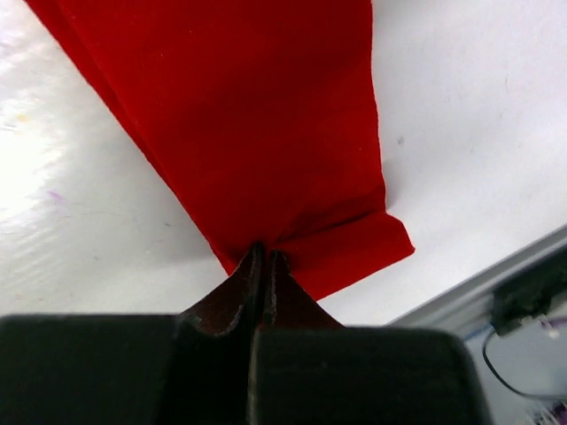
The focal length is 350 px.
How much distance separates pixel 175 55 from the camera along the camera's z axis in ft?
0.326

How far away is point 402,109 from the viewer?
0.140 m

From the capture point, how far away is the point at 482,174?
18.0 cm

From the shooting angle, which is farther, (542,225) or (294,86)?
(542,225)

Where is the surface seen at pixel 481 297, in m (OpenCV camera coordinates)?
(0.149, 0.062, 0.257)

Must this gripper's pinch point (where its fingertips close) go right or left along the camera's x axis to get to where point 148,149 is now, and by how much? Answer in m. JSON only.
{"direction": "left", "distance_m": 0.038}

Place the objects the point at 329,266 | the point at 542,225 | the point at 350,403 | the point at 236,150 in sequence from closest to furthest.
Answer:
the point at 350,403 → the point at 236,150 → the point at 329,266 → the point at 542,225

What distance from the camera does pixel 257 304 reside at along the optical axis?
0.299 ft

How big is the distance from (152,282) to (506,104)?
0.177 m

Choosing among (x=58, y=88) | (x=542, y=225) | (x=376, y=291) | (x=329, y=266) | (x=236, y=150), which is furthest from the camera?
(x=542, y=225)

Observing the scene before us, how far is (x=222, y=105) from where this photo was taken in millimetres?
112

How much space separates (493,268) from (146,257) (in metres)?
0.228

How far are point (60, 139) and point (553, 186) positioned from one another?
254 millimetres

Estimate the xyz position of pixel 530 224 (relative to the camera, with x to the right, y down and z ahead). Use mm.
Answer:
(163, 6, 225)

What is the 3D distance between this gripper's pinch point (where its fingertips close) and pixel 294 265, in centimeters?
1.2

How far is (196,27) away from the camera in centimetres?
9.7

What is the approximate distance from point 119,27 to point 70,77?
0.020 meters

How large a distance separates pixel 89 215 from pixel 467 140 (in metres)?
0.164

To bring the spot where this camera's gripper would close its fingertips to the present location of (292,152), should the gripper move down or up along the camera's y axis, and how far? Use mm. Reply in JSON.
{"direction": "up", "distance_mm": 41}

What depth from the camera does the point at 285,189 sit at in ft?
0.447

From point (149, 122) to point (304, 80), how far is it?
0.171ft

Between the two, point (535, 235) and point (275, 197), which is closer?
point (275, 197)

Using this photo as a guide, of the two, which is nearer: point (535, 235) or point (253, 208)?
point (253, 208)

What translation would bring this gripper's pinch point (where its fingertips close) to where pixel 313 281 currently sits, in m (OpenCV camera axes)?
(0.020, 0.012, 0.005)

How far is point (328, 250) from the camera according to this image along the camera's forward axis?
0.495ft

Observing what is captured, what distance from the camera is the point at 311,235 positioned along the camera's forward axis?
0.495ft

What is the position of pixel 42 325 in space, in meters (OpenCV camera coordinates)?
(-0.024, 0.011, 0.034)
